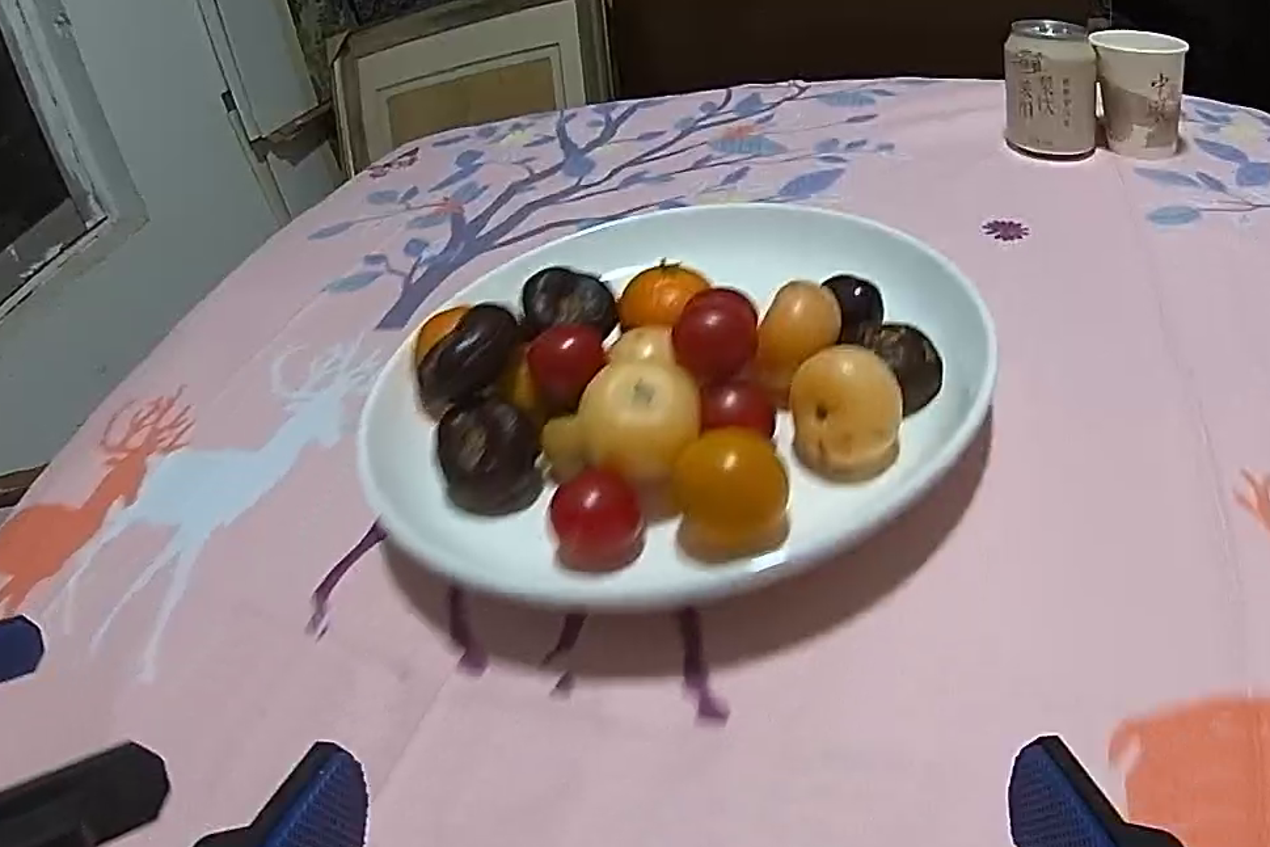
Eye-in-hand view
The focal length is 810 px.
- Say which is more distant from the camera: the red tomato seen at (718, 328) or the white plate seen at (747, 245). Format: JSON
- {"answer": "white plate"}
